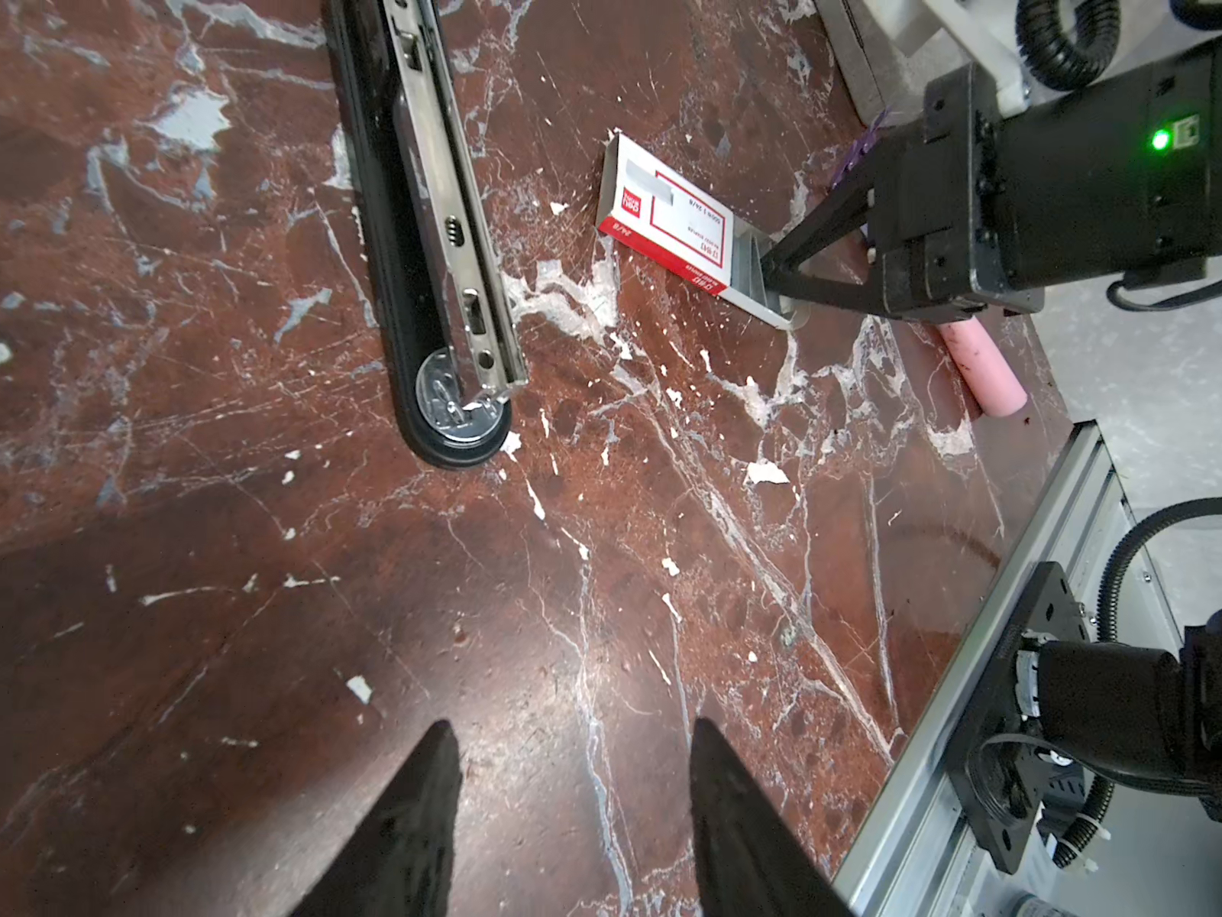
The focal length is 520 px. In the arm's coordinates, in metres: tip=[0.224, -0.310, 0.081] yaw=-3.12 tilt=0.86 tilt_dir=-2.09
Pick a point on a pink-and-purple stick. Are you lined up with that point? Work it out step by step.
Pink-and-purple stick: pixel (981, 364)
Spot straight below the gripper: (444, 693)
Gap right in the picture ~ 0.356 m
Gap up in the picture ~ 0.165 m
Picture right, in the arm's axes = (cos(yaw), sin(yaw)) = (cos(-3.12), sin(-3.12)) = (-1.000, -0.022)
Picture up, in the arm's axes = (-sin(yaw), cos(yaw)) = (0.022, -1.000)
Move = gap right * picture right + gap up * picture up = 0.356 * (-1.000, -0.022) + 0.165 * (0.022, -1.000) = (-0.352, -0.173) m
Goal = tip + move = (0.224, -0.310) + (-0.352, -0.173) = (-0.128, -0.483) m
Distance to move = sqrt((-0.352)**2 + (-0.173)**2) = 0.392 m
Lined up (within 0.02 m)? 0.392 >= 0.02, so no
